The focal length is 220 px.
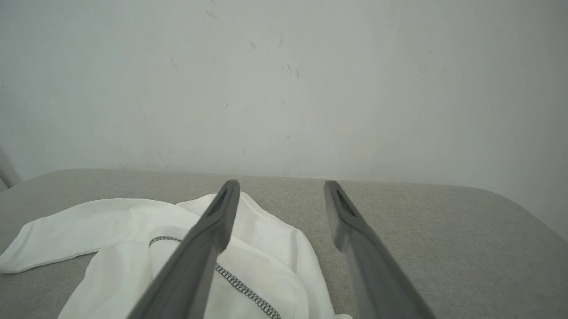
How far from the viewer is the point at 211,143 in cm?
60.7

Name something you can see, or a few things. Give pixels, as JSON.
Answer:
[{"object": "garment", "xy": [133, 239]}]

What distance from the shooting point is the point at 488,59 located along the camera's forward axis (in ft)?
1.357

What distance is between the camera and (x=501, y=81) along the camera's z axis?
42.5 centimetres

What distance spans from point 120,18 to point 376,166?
0.716 m

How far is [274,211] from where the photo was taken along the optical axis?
33.3cm

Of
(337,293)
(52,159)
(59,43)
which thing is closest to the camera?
(337,293)

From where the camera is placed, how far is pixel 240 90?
1.724 feet

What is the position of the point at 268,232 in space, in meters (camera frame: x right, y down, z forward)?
(-0.021, 0.074, 0.278)

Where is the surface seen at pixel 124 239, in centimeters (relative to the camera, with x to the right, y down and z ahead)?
(-20.9, 8.4, 27.9)

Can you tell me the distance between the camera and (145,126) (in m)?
0.619

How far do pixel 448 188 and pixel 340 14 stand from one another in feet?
1.305

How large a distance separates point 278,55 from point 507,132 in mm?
533

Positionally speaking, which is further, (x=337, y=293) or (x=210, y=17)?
(x=210, y=17)

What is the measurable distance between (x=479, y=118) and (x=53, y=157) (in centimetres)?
128.2

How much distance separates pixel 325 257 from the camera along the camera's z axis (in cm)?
25.4

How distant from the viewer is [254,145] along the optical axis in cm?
58.6

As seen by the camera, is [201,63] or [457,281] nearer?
[457,281]
